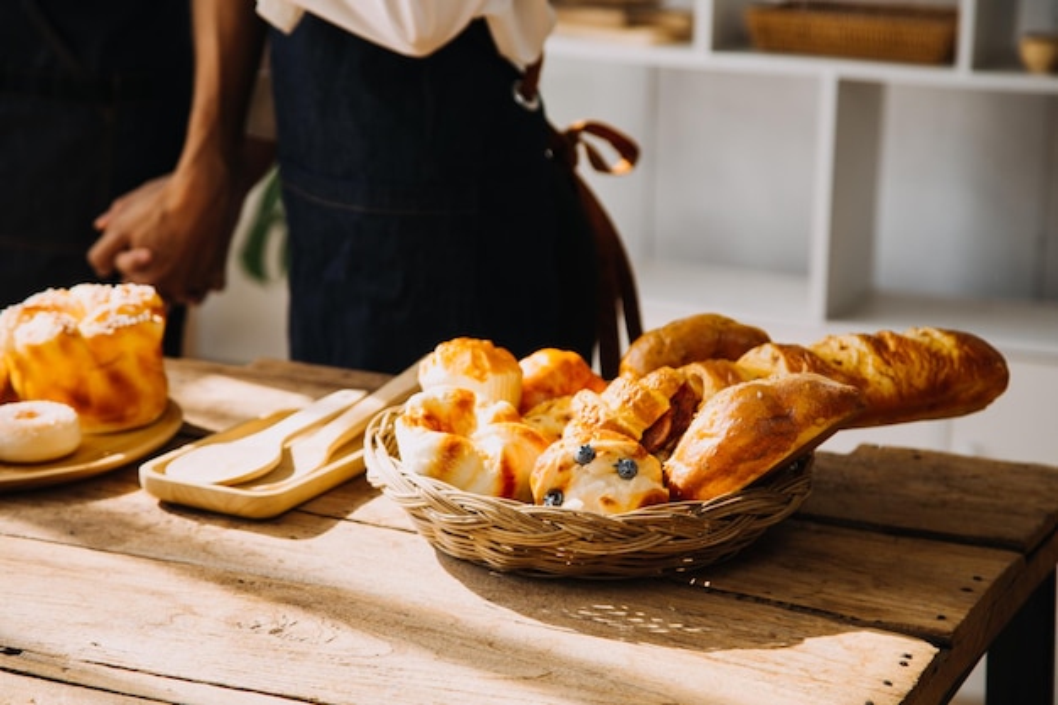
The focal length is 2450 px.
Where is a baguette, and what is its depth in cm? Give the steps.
Pixel: (896, 372)
Opposite edges: (741, 359), (1008, 379)
Apparent size = sqrt((1008 - 741)**2 + (379 - 359)**2) = 268 px
Physical size ~ 20.3 cm
Depth = focal length * physical size / apparent size = 2450 * 20.3 / 268 = 185.6 cm
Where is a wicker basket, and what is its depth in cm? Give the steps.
Pixel: (580, 530)
Opposite edges: (370, 482), (786, 516)
Apparent size = sqrt((786 - 370)**2 + (516 - 482)**2) = 417 px
Physical size ~ 29.5 cm
Depth = focal length * physical size / apparent size = 2450 * 29.5 / 417 = 173.3 cm
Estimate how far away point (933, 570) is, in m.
1.791
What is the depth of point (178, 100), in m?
2.832
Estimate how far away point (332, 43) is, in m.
2.391
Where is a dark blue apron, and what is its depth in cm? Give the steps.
Pixel: (418, 205)
Opposite edges: (306, 16), (516, 354)
Apparent size = sqrt((516 - 306)**2 + (354 - 16)**2) = 398 px
Physical size ~ 39.8 cm
Depth = focal length * physical size / apparent size = 2450 * 39.8 / 398 = 245.0 cm
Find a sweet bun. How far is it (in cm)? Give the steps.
Pixel: (756, 431)
Opposite edges: (666, 477), (849, 386)
Apparent size = sqrt((849 - 666)**2 + (477 - 386)**2) = 204 px
Physical size ~ 14.5 cm
Depth = focal length * physical size / apparent size = 2450 * 14.5 / 204 = 174.1 cm
